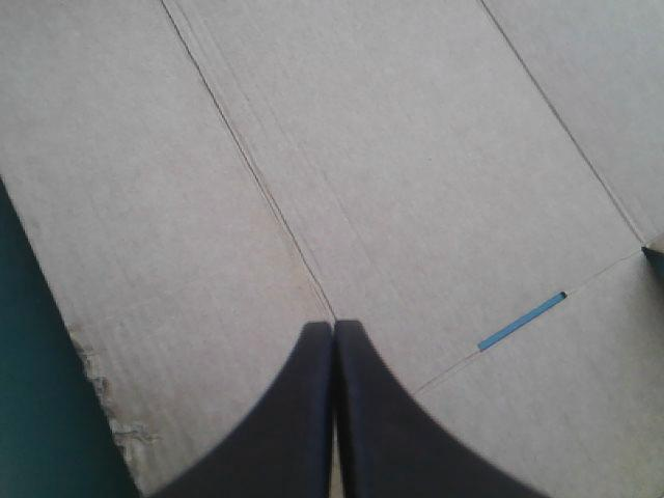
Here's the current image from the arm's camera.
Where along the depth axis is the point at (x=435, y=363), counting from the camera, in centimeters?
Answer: 24.8 centimeters.
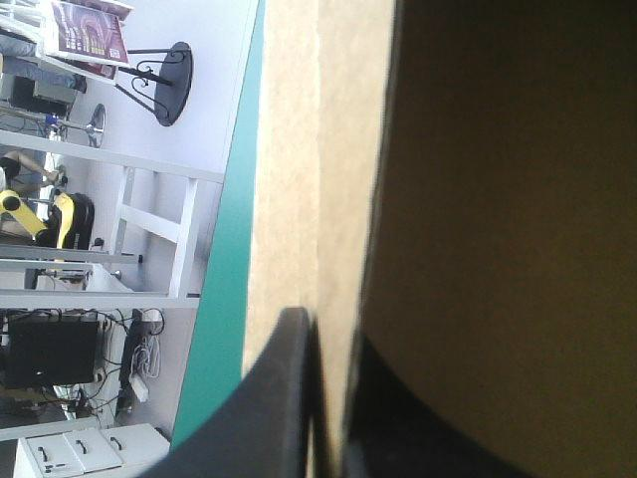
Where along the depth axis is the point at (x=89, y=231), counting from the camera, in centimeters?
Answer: 341.8 centimeters.
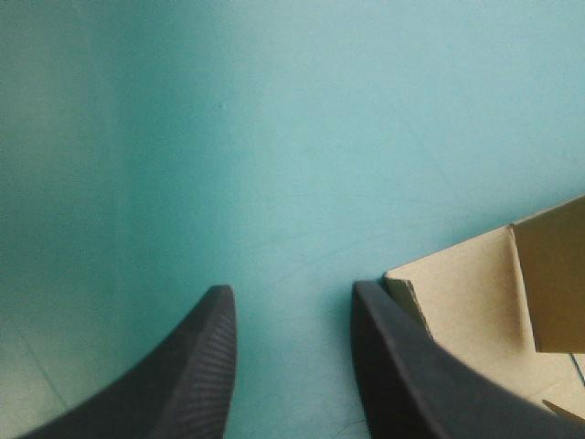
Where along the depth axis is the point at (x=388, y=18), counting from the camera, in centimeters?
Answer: 37.5 centimeters.
